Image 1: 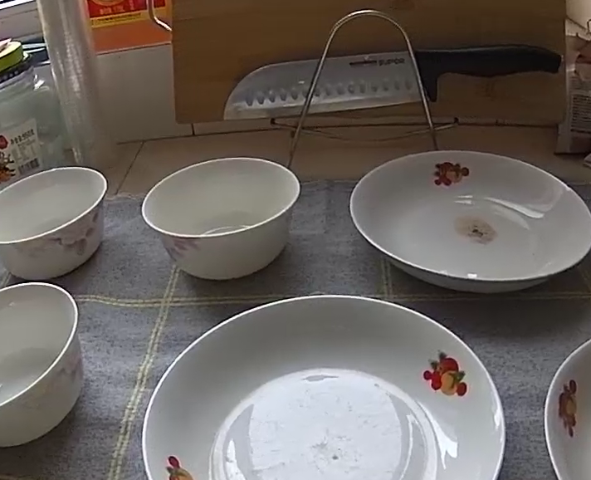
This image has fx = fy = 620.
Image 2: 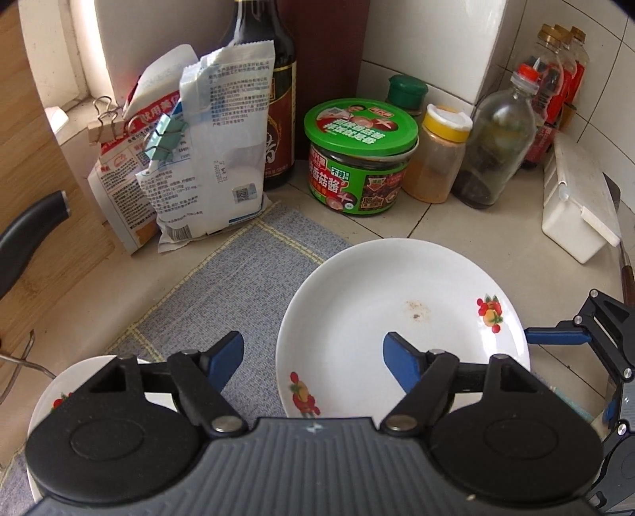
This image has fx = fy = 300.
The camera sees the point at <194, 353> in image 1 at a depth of 34 cm.
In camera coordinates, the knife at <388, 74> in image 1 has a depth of 52 cm.
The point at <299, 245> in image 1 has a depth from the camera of 47 cm.
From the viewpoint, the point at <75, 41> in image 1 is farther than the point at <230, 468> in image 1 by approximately 25 cm.
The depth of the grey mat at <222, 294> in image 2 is 22 cm.
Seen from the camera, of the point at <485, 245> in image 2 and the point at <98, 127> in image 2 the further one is the point at <485, 245> in image 2.
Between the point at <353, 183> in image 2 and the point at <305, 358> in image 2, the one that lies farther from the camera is the point at <353, 183> in image 2.
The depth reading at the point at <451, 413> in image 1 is 31 cm.
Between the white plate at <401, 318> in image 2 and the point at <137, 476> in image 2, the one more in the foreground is the point at <137, 476> in image 2.
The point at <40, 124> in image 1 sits 58 cm from the camera.
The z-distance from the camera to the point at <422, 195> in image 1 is 50 cm.
